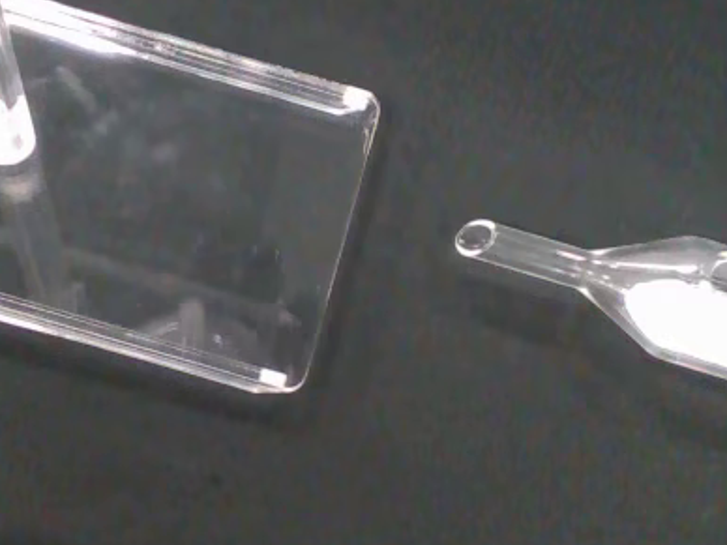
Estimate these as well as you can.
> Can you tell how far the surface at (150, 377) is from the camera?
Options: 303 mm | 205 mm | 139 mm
303 mm
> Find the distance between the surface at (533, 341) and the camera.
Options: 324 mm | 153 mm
324 mm
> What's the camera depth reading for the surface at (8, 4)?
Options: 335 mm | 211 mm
335 mm
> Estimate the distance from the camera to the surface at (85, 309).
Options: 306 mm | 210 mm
306 mm
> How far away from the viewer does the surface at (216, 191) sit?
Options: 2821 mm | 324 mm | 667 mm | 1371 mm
324 mm
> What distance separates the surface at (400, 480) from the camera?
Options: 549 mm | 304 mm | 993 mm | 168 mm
304 mm
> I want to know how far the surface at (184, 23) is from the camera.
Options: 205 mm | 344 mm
344 mm
